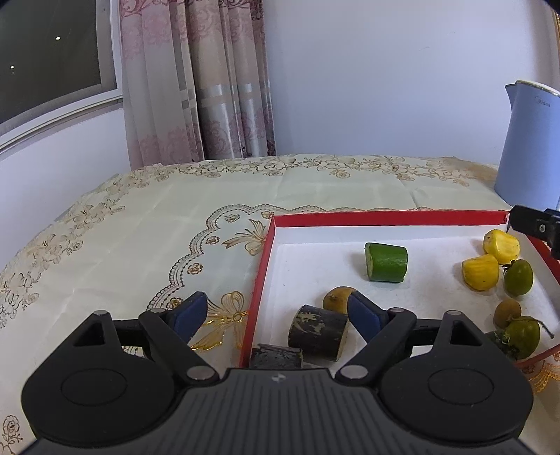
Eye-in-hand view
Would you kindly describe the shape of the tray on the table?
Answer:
The tray is rectangular.
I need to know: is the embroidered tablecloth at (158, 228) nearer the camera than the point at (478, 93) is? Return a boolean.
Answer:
True
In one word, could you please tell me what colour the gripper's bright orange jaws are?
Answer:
Black
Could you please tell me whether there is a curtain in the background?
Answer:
Yes, there is.
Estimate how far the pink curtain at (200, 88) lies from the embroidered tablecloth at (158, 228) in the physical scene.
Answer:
62.9 cm.
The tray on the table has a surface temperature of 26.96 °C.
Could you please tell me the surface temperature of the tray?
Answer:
The tray's surface temperature is 26.96 °C.
